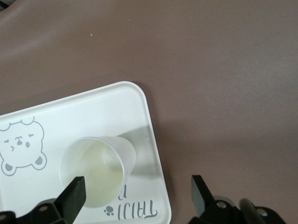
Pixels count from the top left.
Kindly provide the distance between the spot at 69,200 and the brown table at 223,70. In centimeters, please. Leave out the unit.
23.0
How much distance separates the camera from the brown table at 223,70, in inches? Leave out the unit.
9.6
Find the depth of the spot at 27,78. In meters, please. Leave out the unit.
0.306
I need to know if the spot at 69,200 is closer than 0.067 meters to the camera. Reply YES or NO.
NO
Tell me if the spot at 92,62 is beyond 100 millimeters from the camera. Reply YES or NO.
YES
